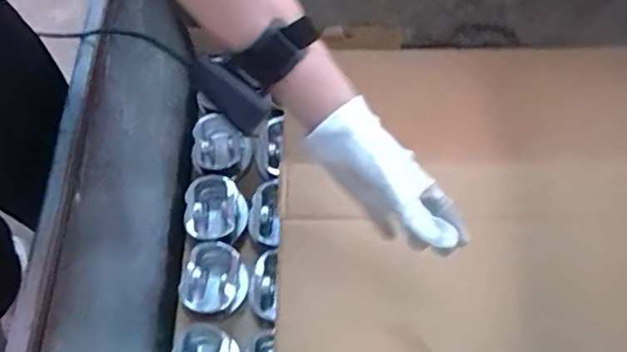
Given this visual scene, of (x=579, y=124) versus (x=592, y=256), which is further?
(x=579, y=124)

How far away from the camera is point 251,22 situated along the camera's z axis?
0.41m

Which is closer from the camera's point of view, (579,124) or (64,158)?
(64,158)

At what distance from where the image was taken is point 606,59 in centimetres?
80.6

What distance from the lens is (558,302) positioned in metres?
0.68

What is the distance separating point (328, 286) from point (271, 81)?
383 millimetres

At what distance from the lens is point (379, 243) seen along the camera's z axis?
736 millimetres

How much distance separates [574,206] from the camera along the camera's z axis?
0.73m

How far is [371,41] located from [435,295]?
391 mm

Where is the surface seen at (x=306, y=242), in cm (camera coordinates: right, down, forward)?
(-1.0, 9.1, 74.2)

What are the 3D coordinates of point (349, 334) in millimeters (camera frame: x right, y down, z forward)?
(48, 210, 714)

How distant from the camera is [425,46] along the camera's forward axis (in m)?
0.85

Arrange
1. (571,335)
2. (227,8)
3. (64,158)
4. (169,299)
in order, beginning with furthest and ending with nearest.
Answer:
1. (169,299)
2. (571,335)
3. (64,158)
4. (227,8)

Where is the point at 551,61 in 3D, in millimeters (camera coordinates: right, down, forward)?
(354, -171, 805)

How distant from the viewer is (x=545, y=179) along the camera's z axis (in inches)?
29.62

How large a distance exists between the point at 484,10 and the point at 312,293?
1.537 ft

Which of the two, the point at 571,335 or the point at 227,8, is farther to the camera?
the point at 571,335

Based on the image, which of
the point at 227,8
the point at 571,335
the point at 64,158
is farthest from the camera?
the point at 571,335

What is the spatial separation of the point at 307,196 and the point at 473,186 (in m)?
0.23

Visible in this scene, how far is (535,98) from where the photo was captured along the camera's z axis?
792mm

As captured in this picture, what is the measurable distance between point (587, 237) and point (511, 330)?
0.16 m

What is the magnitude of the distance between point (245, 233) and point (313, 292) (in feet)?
0.46

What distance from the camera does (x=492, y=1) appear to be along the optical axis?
76.1 centimetres
